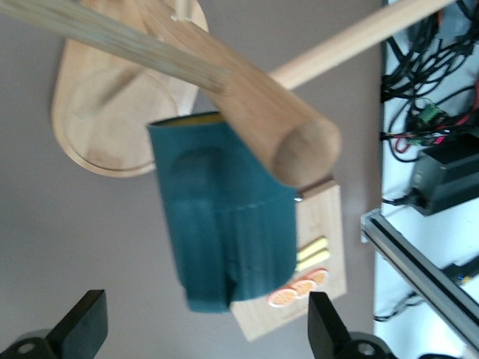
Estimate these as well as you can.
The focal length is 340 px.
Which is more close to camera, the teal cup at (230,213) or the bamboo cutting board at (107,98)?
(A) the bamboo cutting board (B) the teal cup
B
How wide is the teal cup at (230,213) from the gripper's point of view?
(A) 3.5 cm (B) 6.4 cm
B
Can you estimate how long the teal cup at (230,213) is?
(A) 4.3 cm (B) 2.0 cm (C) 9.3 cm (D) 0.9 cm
C
